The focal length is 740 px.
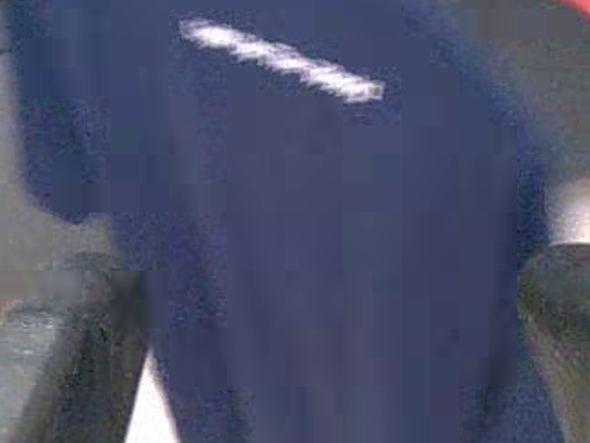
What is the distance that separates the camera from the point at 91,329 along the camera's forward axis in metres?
0.076

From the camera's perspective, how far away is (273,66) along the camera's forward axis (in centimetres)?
35.9

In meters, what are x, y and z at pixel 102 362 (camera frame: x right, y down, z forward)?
(-0.021, 0.015, 0.080)

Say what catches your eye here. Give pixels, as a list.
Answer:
- shirt (322,222)

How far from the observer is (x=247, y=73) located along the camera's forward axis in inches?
14.68

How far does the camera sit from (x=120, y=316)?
0.087 meters

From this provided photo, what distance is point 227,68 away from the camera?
1.244 ft

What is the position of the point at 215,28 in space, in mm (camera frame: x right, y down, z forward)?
(-39, -96, 372)

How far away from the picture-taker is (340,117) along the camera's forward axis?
0.344 metres

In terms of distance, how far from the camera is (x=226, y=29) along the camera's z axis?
1.207 ft

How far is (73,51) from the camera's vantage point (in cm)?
44.8
